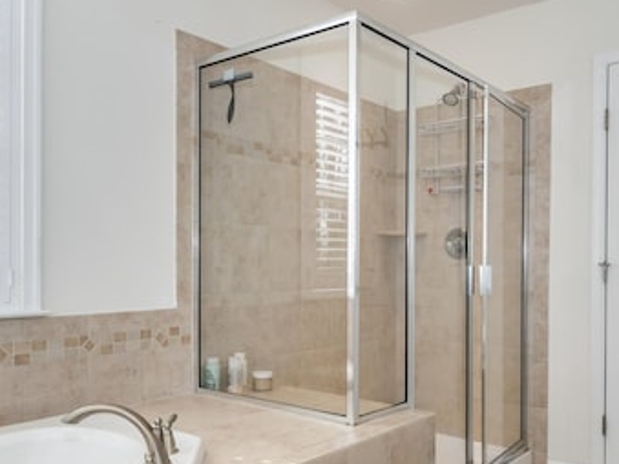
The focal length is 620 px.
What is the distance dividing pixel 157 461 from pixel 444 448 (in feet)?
4.85

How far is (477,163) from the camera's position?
112 inches

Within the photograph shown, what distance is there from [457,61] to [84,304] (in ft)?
8.25

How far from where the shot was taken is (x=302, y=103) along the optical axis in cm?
245

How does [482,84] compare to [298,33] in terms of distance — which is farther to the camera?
[482,84]

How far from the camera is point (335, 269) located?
2.27 meters

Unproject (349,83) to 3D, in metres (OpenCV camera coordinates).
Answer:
(0.14, -0.52, 2.23)

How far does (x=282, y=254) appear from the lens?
2.51m

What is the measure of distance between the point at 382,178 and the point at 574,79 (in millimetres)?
1537

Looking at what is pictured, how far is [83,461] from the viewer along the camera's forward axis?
5.97 ft

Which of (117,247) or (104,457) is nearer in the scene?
(104,457)

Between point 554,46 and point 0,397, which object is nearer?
point 0,397

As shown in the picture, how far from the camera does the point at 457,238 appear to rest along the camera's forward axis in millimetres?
2702

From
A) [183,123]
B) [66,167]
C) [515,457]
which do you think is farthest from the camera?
[515,457]

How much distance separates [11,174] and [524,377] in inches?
103

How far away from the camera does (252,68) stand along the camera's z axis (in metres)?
2.58

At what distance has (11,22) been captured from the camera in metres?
2.09

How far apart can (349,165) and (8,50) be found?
46.4 inches

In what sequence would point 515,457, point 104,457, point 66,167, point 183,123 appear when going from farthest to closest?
point 515,457 > point 183,123 > point 66,167 > point 104,457

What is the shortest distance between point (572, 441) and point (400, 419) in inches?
56.3

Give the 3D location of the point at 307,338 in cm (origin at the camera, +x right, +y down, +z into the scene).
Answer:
(0, 42, 240)

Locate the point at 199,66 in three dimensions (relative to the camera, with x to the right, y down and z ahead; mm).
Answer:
(-454, -686, 2660)

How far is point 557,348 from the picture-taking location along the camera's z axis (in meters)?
3.18
